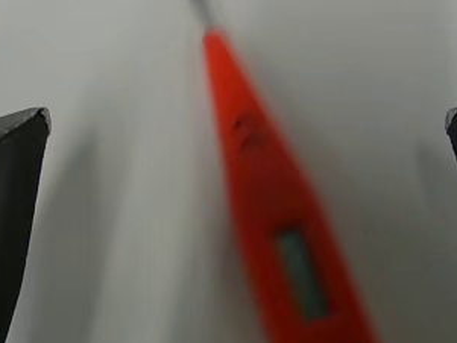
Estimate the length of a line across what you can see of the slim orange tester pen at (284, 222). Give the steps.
Physical size ≈ 1.7 cm
Edge pixels: (238, 241), (322, 208)
Apparent size = √((322 − 238)² + (241 − 208)²) = 90 px
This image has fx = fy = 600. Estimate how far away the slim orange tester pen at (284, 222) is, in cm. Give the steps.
Depth = focal length × physical size / apparent size = 600 × 1.7 / 90 = 11.3 cm
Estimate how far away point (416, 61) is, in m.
0.138
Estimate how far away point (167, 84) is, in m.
0.139
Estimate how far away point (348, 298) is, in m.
0.100
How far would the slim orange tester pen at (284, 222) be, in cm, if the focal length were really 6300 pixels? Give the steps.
Depth = focal length × physical size / apparent size = 6300 × 1.7 / 90 = 119.0 cm
